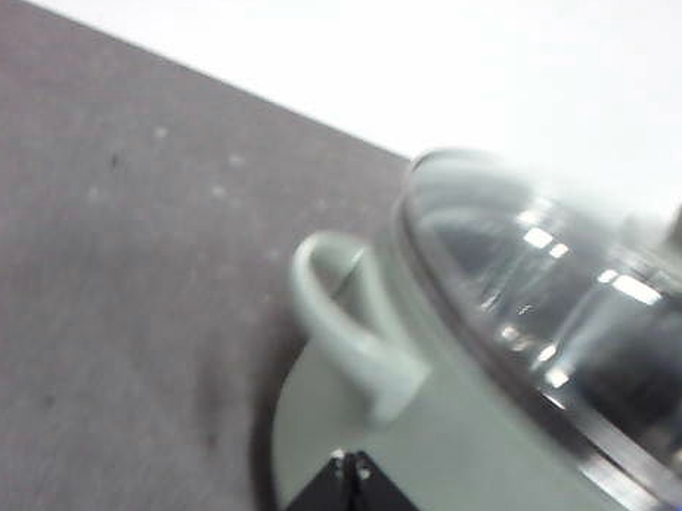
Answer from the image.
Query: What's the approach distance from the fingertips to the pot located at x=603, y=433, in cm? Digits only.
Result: 4.9
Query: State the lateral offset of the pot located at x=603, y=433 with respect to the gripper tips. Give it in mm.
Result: right by 69
